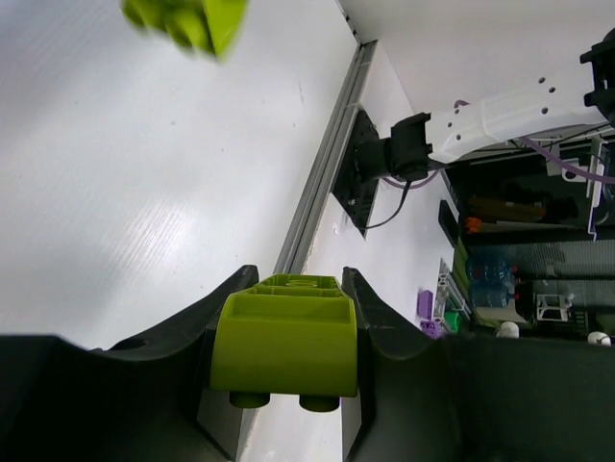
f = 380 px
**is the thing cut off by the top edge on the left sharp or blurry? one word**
blurry

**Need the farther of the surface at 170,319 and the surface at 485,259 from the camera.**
The surface at 485,259

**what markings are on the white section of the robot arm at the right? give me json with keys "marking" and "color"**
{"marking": "small round dots", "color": "black"}

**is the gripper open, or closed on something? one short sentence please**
it's closed on a green brick.

